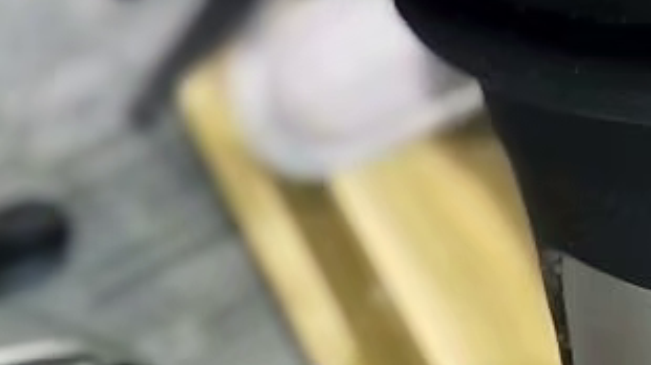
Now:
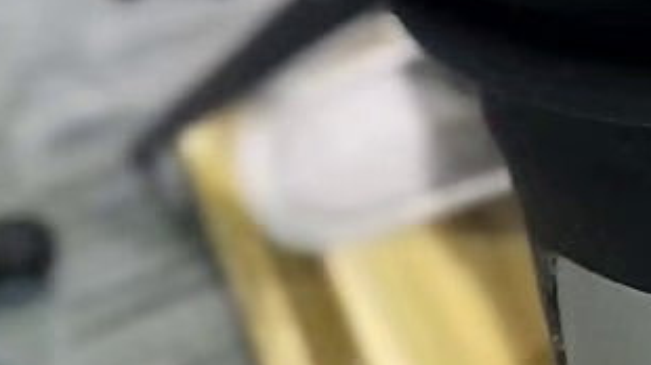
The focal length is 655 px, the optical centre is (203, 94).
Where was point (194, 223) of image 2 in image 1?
[201, 174]
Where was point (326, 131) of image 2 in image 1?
[319, 55]
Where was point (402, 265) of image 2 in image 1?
[409, 179]
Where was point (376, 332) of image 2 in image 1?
[392, 247]
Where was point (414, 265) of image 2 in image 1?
[422, 177]
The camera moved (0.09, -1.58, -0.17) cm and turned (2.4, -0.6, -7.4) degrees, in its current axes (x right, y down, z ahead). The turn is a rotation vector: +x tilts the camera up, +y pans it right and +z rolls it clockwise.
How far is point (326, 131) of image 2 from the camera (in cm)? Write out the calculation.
In image 1: (319, 55)
Lens distortion: small
Corrected for the turn = (319, 55) rotated by (-2.4, 0.6, 7.4) degrees = (328, 98)
Shift in y = 98 - 131 = -33 px
Pixels from centre = 98 - 94 = 4 px
Depth = (focal length × move down - pixels from centre × move ahead) / shift = (655 × (-1.58) - 4 × (-0.17)) / (-33) = (-1034.9 - (-0.68)) / (-33) = -1034.22 / (-33) = 31.3 cm
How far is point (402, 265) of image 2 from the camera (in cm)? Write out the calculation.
In image 1: (409, 179)
Lens distortion: small
Corrected for the turn = (409, 179) rotated by (-2.4, 0.6, 7.4) degrees = (403, 234)
Shift in y = 234 - 265 = -31 px
Pixels from centre = 234 - 94 = 140 px
Depth = (focal length × move down - pixels from centre × move ahead) / shift = (655 × (-1.58) - 140 × (-0.17)) / (-31) = (-1034.9 - (-23.8)) / (-31) = -1011.1 / (-31) = 32.6 cm
